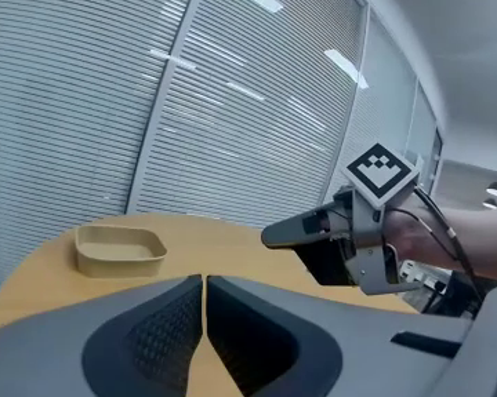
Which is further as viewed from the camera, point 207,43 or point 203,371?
point 207,43

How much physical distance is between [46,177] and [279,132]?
111.8 centimetres

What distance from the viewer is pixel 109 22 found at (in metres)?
0.51

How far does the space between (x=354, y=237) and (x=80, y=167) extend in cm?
88.0

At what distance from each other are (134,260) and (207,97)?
0.75 metres

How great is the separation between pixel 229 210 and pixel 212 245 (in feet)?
1.46

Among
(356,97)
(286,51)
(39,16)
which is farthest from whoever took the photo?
(356,97)

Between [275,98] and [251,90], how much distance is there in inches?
5.85

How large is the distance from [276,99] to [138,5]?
30.57 inches

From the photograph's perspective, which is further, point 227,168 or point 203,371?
point 227,168

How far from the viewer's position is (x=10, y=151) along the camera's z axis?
17.97 inches

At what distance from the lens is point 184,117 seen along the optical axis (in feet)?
2.63

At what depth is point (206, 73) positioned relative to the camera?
79.1 centimetres

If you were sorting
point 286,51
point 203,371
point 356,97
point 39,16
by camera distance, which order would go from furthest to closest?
point 356,97 → point 286,51 → point 39,16 → point 203,371

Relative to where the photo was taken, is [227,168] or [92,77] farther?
[227,168]

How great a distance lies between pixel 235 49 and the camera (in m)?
0.82

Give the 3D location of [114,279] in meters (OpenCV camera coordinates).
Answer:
(-0.239, 0.157, 0.325)

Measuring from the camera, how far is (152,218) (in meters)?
0.66

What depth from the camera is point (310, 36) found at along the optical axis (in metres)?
1.02

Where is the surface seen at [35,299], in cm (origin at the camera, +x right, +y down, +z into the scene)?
(-29.6, 15.9, 19.0)

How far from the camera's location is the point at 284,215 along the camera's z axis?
130.4 cm

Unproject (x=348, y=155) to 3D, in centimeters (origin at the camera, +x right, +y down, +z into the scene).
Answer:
(74.0, -30.6, 148.8)

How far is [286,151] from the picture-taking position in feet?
3.81
